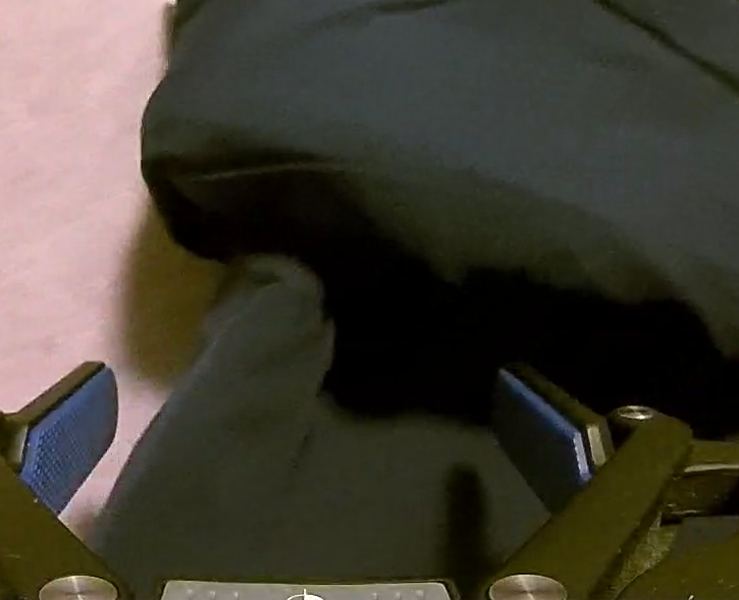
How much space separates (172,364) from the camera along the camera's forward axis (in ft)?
0.697

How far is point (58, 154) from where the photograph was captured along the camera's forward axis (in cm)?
26.2

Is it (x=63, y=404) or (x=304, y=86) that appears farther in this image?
(x=304, y=86)

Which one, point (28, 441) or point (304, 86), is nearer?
point (28, 441)

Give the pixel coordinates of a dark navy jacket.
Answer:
(605, 149)

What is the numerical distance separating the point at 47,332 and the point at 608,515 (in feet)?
0.584

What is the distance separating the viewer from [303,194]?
156mm

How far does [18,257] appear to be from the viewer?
22.8 centimetres

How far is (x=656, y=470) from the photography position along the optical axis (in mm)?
90

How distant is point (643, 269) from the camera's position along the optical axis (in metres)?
0.161

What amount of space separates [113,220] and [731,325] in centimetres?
19.1

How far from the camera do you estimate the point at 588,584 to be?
6.9cm

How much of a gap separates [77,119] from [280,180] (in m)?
0.160

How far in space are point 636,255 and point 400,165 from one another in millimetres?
56

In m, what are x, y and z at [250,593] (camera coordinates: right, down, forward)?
(-0.010, 0.028, 0.067)

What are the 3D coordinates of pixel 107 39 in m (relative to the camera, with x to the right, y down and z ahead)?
(-0.118, -0.117, 0.317)

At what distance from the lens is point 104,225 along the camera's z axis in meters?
0.242
